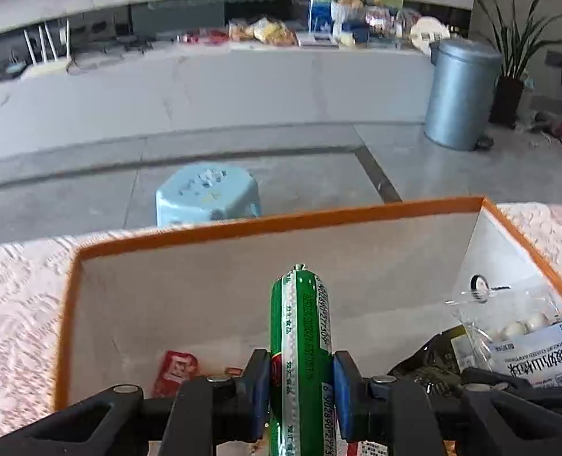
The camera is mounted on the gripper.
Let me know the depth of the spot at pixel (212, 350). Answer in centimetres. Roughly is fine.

Roughly 32 cm.

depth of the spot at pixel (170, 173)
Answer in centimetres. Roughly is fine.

It's about 134 cm away.

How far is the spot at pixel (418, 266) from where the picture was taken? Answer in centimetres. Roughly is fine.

Maybe 32 cm.

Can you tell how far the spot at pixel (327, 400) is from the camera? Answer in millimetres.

127 mm from the camera.

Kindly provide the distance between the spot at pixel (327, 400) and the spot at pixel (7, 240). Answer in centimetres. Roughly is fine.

I get 126 cm.

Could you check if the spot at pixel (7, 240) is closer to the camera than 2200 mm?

yes

